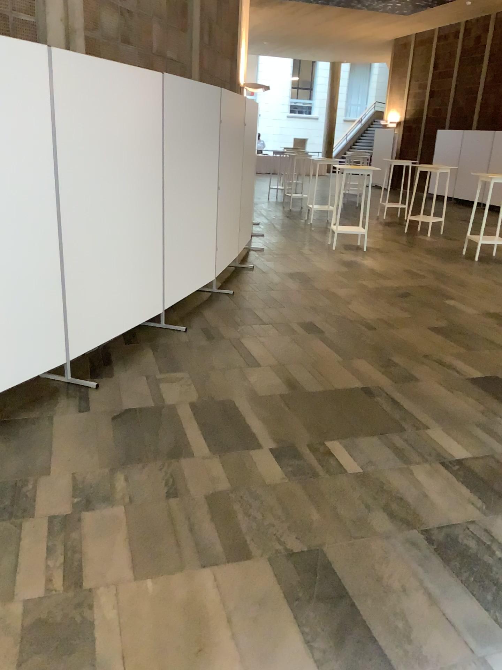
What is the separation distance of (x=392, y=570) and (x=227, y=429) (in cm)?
124

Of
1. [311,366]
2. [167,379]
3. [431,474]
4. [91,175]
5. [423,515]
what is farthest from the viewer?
[311,366]

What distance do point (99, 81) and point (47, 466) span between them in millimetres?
2263

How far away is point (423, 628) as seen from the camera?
188cm

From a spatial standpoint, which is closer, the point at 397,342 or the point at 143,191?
the point at 143,191

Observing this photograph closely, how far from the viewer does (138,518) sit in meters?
2.36

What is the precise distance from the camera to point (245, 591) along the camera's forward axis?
200 centimetres

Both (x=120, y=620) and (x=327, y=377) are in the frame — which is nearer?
(x=120, y=620)

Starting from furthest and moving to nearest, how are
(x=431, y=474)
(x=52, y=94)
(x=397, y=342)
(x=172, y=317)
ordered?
1. (x=172, y=317)
2. (x=397, y=342)
3. (x=52, y=94)
4. (x=431, y=474)

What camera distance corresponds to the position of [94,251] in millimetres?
3562

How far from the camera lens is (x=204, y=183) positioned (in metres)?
4.98

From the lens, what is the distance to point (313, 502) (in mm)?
2521

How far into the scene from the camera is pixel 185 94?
4.44 metres

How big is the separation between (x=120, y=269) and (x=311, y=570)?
2531mm

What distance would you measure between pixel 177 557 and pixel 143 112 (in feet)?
9.84

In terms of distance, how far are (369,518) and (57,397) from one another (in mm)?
1976

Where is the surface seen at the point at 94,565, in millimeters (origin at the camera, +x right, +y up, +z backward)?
(-594, -872, -2094)

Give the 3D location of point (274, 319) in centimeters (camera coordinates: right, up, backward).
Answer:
(20, 12, -497)

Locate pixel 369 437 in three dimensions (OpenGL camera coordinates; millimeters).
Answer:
(650, -580, -3107)

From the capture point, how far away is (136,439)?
2.96m

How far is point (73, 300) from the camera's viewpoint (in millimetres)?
3449

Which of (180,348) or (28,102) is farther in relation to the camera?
(180,348)

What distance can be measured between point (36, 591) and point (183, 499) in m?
0.71
